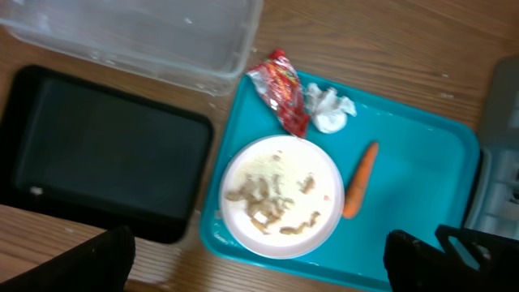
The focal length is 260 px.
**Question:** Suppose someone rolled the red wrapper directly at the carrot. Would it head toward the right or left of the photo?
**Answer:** right

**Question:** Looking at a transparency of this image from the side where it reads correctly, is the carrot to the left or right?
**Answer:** right

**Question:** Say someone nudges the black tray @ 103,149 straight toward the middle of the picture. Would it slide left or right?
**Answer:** right

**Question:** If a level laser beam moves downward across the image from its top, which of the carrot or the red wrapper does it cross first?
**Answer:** the red wrapper

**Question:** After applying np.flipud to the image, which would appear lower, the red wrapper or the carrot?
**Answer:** the red wrapper

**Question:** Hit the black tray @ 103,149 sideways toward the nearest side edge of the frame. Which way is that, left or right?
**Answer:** left

